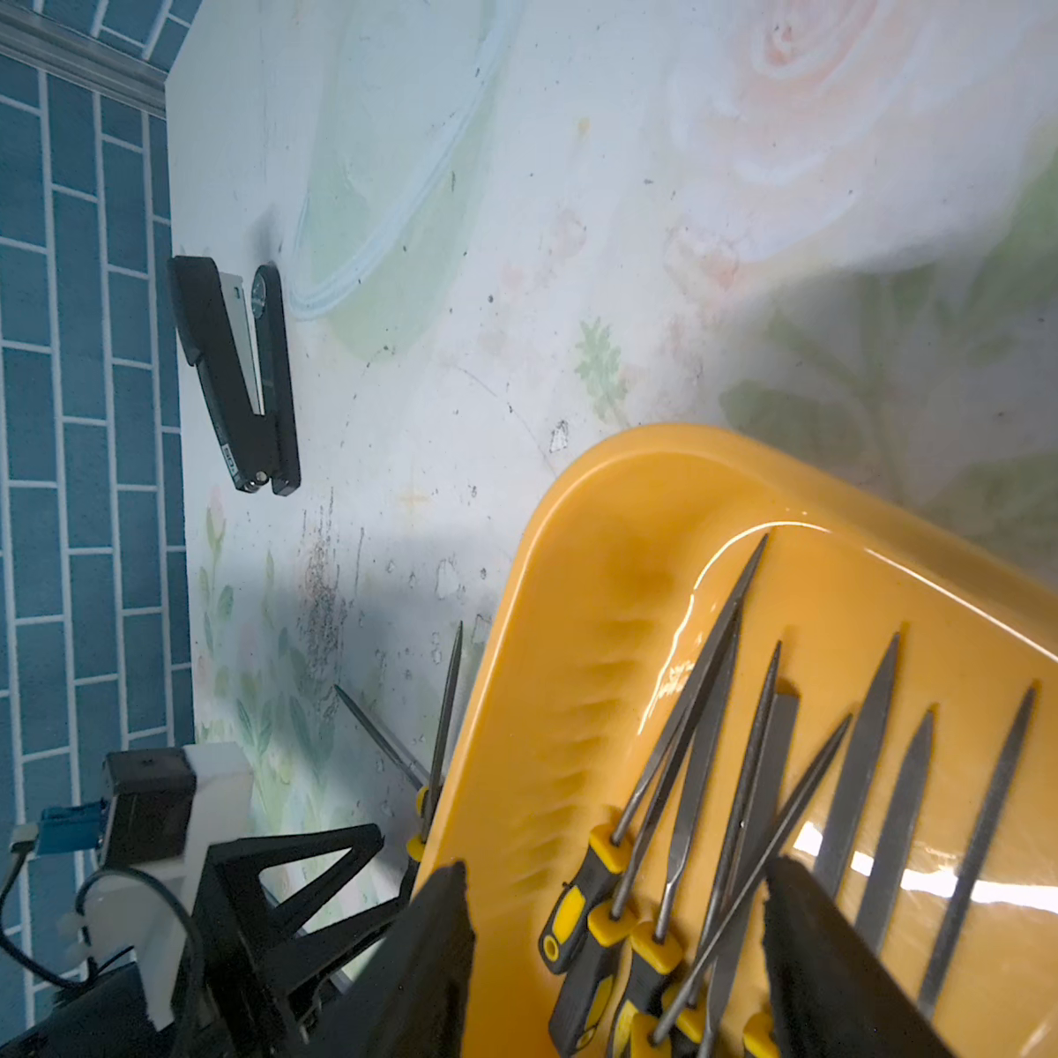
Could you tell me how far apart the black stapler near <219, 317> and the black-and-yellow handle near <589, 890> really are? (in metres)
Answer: 0.402 meters
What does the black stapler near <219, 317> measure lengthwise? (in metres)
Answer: 0.141 meters
